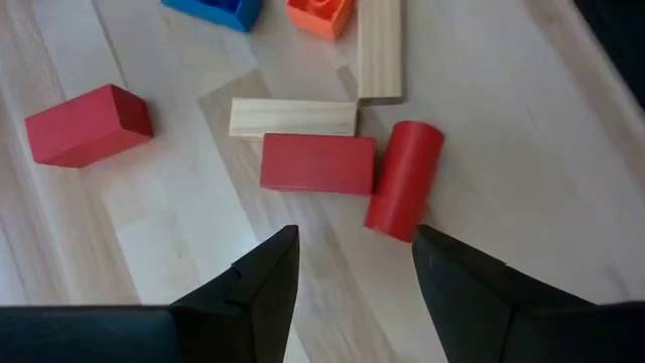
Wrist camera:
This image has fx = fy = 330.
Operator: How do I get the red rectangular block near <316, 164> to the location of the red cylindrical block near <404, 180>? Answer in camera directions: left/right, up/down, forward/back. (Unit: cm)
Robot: 4.5 to the right, 0.9 down and 0.6 back
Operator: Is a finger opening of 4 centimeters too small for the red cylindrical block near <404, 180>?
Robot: Nope
